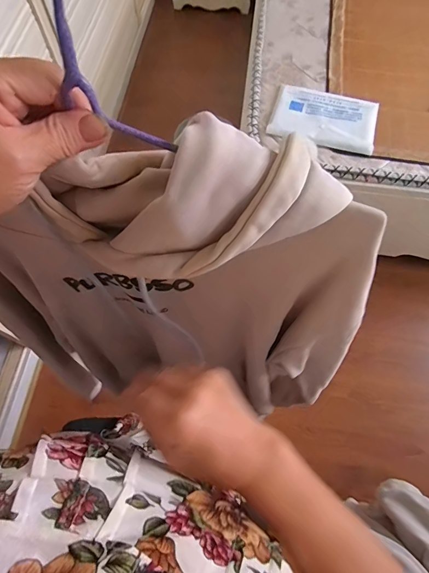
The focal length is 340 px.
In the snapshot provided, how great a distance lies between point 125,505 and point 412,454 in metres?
1.199

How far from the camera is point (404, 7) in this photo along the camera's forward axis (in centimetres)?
134.3

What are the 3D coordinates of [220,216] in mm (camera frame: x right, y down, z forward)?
(4, -44, 215)

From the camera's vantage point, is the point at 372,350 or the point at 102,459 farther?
the point at 372,350

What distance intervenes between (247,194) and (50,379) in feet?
4.279

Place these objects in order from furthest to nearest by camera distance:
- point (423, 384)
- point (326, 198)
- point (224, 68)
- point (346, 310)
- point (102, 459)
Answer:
point (224, 68), point (423, 384), point (346, 310), point (102, 459), point (326, 198)

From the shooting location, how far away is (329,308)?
0.355 meters

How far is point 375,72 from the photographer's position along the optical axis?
46.78 inches

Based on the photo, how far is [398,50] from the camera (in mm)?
1236

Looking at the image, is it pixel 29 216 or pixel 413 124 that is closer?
pixel 29 216

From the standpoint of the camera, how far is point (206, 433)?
0.802ft

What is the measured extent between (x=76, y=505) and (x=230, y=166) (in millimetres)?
219

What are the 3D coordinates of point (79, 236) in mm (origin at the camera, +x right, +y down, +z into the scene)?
(-110, -41, 278)

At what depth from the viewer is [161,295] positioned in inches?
15.19

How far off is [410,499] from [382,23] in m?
1.560

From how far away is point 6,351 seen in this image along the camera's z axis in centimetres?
116.2

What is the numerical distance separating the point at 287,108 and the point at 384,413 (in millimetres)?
1058

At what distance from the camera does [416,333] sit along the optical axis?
4.336 feet

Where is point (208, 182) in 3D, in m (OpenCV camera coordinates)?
(-0.004, -0.061, 0.200)

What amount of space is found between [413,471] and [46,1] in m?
1.849

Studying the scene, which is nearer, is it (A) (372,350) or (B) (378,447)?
(B) (378,447)

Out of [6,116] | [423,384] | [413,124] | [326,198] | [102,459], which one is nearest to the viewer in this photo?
[6,116]

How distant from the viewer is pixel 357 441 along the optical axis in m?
1.134
